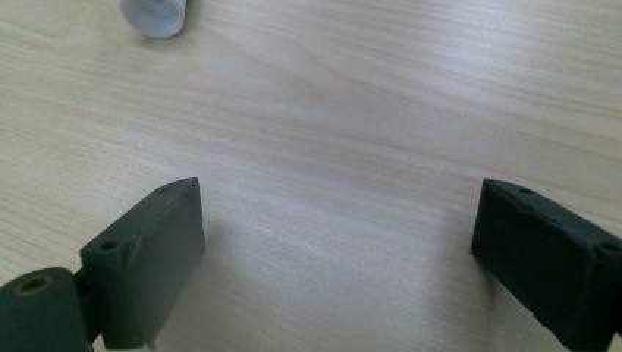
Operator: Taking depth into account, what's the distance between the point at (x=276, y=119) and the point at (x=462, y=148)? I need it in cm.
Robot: around 7.4 cm
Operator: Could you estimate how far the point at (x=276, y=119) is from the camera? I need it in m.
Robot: around 0.129 m
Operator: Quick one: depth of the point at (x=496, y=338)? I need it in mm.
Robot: around 93 mm
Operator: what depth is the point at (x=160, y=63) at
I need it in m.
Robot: around 0.143 m
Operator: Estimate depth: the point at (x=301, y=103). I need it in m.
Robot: around 0.133 m
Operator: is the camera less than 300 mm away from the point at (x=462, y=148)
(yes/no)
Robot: yes
